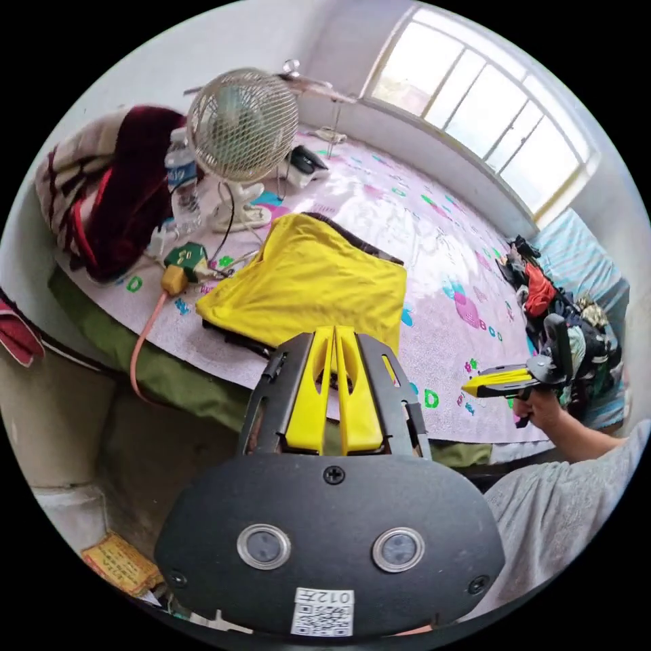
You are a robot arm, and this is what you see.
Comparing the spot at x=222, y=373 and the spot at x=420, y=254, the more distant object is the spot at x=420, y=254.
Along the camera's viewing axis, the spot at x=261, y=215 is 40.2 centimetres out.
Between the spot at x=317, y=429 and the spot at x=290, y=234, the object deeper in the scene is the spot at x=290, y=234.
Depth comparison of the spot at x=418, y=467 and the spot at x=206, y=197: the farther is the spot at x=206, y=197.
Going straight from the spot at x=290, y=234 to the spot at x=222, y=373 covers 28.3 centimetres.
